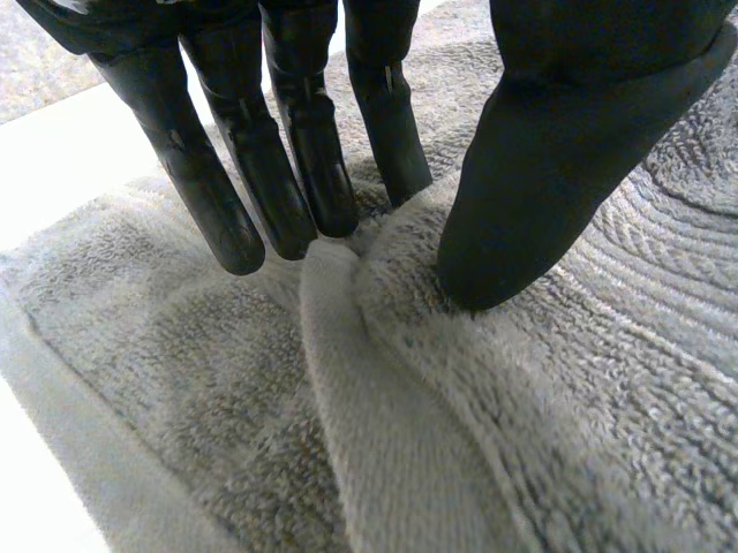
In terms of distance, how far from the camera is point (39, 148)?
1.382 feet

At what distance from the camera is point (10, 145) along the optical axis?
439mm

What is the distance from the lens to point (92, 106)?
46.5cm

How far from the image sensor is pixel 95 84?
504 mm

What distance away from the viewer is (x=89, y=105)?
1.538 feet

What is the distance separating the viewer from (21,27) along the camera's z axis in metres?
0.452

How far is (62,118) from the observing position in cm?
46.1

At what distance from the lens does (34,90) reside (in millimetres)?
480
